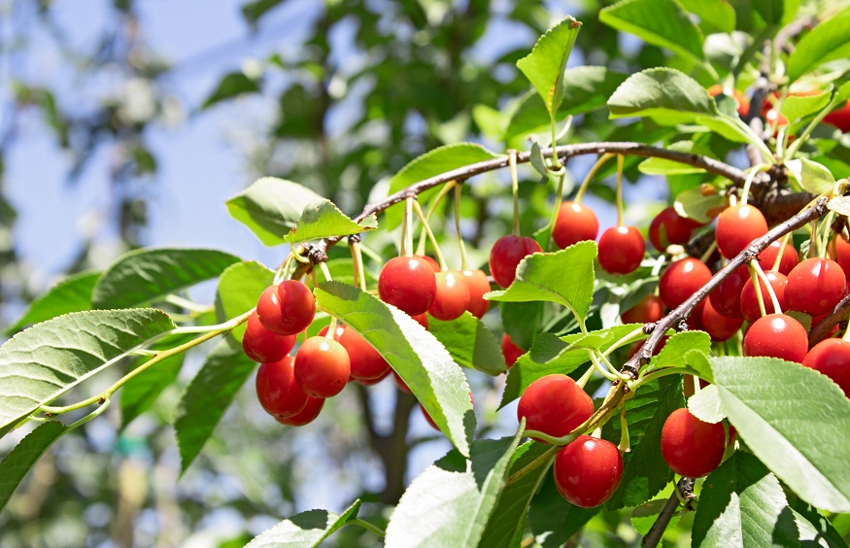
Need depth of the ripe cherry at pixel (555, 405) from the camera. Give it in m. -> 0.282 m
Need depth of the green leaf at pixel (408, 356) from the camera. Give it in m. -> 0.279 m
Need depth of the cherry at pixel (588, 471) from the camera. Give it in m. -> 0.278 m
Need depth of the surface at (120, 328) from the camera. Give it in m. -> 0.302 m
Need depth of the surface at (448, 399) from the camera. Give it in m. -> 0.274 m
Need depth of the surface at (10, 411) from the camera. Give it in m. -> 0.288 m
